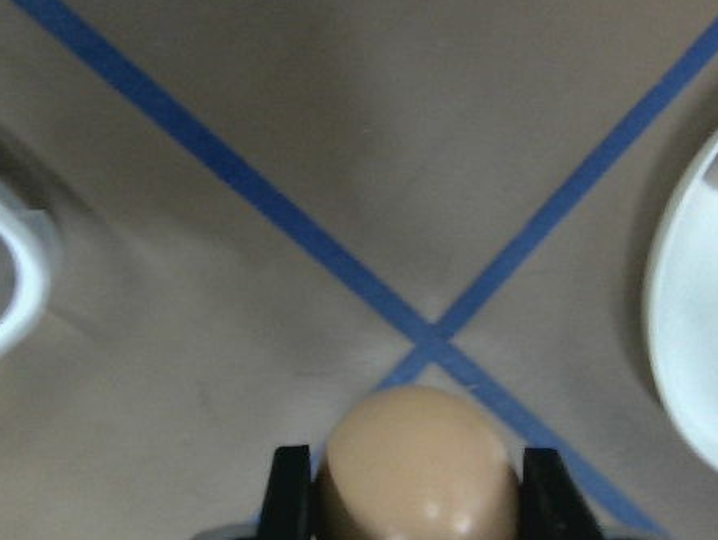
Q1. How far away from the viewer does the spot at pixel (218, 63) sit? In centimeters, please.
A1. approx. 24.3cm

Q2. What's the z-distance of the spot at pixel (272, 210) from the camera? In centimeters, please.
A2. approx. 26.0cm

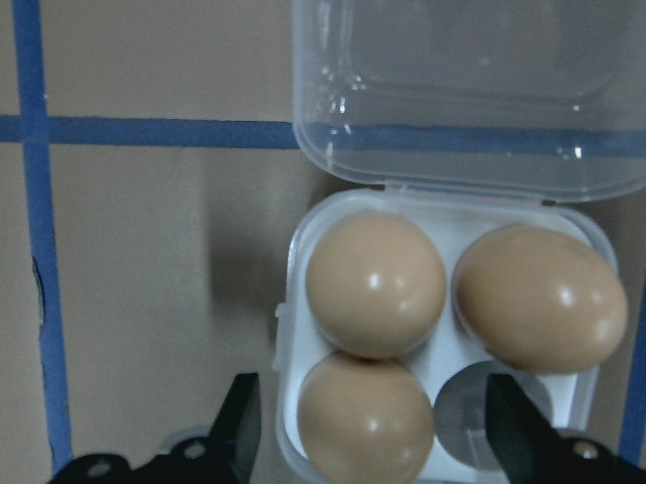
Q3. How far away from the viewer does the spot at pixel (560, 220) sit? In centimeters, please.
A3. approx. 14.2cm

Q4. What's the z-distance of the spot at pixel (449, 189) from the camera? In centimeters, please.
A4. approx. 14.7cm

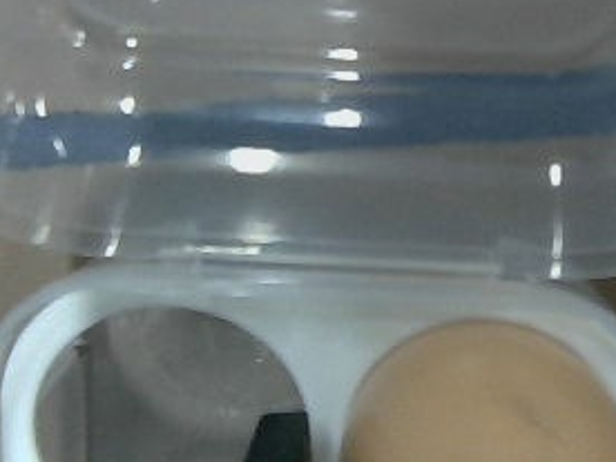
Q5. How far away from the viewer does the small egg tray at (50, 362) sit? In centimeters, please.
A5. approx. 16.1cm

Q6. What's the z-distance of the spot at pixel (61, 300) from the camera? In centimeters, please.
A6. approx. 15.6cm

